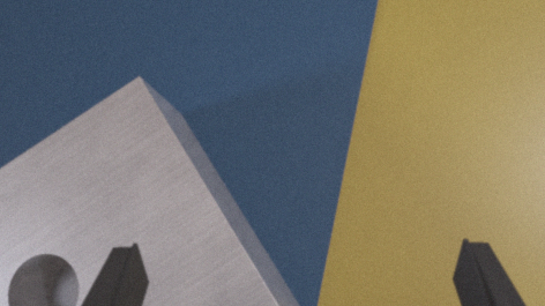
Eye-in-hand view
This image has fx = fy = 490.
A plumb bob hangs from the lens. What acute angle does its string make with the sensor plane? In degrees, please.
73
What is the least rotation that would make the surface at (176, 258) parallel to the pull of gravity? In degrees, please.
90
